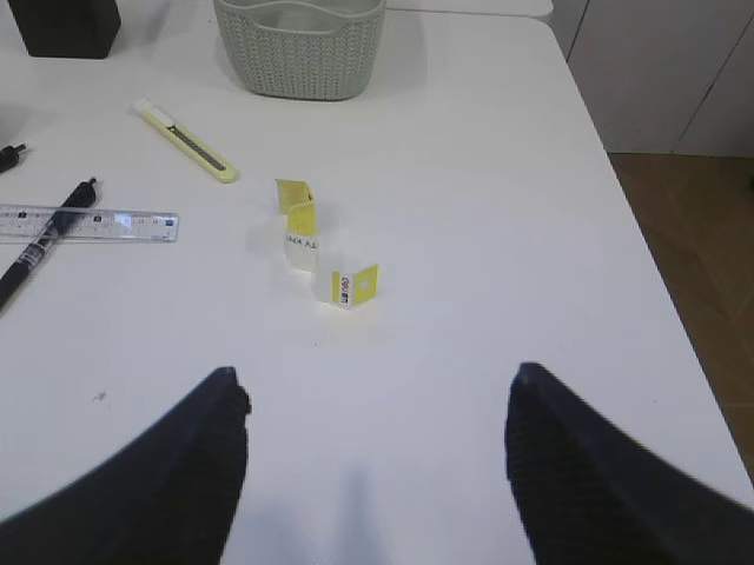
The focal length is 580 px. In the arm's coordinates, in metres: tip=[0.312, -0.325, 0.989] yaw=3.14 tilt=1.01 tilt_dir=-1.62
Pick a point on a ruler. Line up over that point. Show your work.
Ruler: at (19, 220)
Where the gripper would land: (333, 545)
Offset right in the picture ≈ -0.229 m
Offset up in the picture ≈ 0.216 m
Picture right, in the arm's axes = (cos(yaw), sin(yaw)) = (cos(3.14), sin(3.14)) = (-1.000, 0.002)
Picture up, in the arm's axes = (-sin(yaw), cos(yaw)) = (-0.002, -1.000)
Move = offset right × picture right + offset up × picture up = -0.229 × (-1.000, 0.002) + 0.216 × (-0.002, -1.000) = (0.229, -0.216) m
Goal = tip + move = (0.312, -0.325) + (0.229, -0.216) = (0.541, -0.541) m
Distance to move = √(0.229² + (-0.216)²) = 0.315 m
Lined up before the move (within 0.02 m)? 0.315 ≥ 0.02, so no
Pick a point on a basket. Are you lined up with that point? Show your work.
Basket: at (310, 50)
Where the gripper would land: (333, 545)
Offset right in the picture ≈ -0.030 m
Offset up in the picture ≈ 0.388 m
Picture right, in the arm's axes = (cos(yaw), sin(yaw)) = (cos(3.14), sin(3.14)) = (-1.000, 0.002)
Picture up, in the arm's axes = (-sin(yaw), cos(yaw)) = (-0.002, -1.000)
Move = offset right × picture right + offset up × picture up = -0.030 × (-1.000, 0.002) + 0.388 × (-0.002, -1.000) = (0.029, -0.388) m
Goal = tip + move = (0.312, -0.325) + (0.029, -0.388) = (0.341, -0.713) m
Distance to move = √(0.029² + (-0.388)²) = 0.389 m
Lined up (within 0.02 m)? 0.389 ≥ 0.02, so no
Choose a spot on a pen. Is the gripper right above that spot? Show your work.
Pen: at (83, 197)
Where the gripper would land: (333, 545)
Offset right in the picture ≈ -0.196 m
Offset up in the picture ≈ 0.247 m
Picture right, in the arm's axes = (cos(yaw), sin(yaw)) = (cos(3.14), sin(3.14)) = (-1.000, 0.002)
Picture up, in the arm's axes = (-sin(yaw), cos(yaw)) = (-0.002, -1.000)
Move = offset right × picture right + offset up × picture up = -0.196 × (-1.000, 0.002) + 0.247 × (-0.002, -1.000) = (0.196, -0.247) m
Goal = tip + move = (0.312, -0.325) + (0.196, -0.247) = (0.508, -0.572) m
Distance to move = √(0.196² + (-0.247)²) = 0.315 m
Lined up (within 0.02 m)? 0.315 ≥ 0.02, so no
